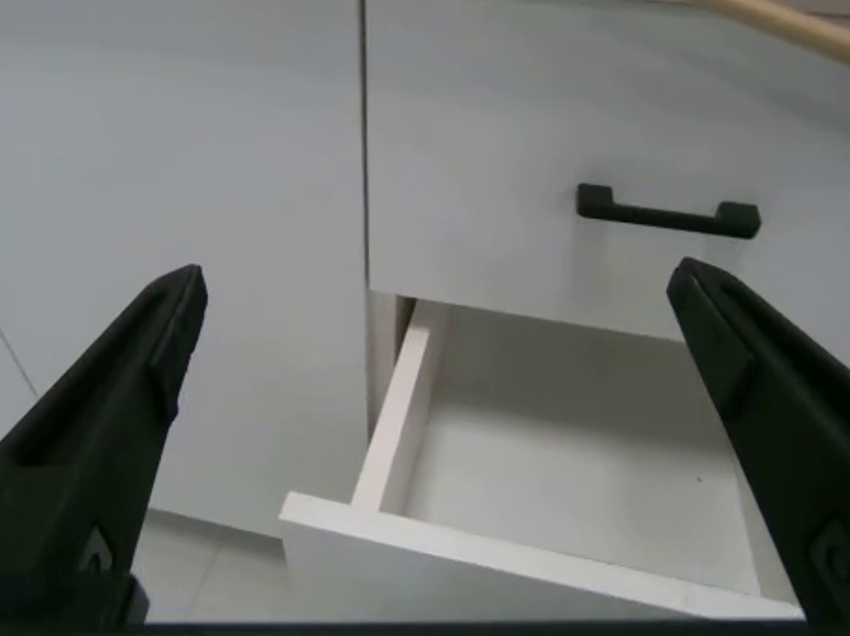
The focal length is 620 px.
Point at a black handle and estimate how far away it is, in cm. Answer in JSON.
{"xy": [667, 214], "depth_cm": 35.3}
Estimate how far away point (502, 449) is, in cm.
56.4
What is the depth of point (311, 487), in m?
0.651
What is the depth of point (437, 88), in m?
0.357
